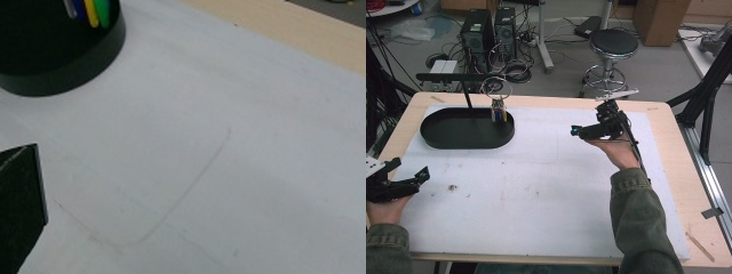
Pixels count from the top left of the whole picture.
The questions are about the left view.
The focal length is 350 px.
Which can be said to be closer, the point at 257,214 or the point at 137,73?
the point at 257,214

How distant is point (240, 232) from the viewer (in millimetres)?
240

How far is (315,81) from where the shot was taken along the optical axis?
307 millimetres

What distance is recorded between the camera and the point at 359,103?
0.952 feet

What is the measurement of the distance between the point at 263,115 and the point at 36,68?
0.747ft

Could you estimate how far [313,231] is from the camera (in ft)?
0.776

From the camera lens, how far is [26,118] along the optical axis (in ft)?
1.043

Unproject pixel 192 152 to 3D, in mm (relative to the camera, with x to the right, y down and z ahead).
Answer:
(7, 12, 280)

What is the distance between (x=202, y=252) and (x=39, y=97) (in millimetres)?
212

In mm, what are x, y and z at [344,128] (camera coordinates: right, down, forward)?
(126, -7, 279)

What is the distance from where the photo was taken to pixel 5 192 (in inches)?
2.88

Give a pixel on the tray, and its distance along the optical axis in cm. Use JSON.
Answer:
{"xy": [49, 81], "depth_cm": 31.3}

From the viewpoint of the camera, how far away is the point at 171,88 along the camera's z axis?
320 mm

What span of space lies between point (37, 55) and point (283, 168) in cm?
26.8

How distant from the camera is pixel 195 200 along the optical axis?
10.11 inches

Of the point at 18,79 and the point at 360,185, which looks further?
the point at 18,79

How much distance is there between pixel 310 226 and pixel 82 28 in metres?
0.297

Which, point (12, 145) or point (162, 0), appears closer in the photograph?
point (12, 145)
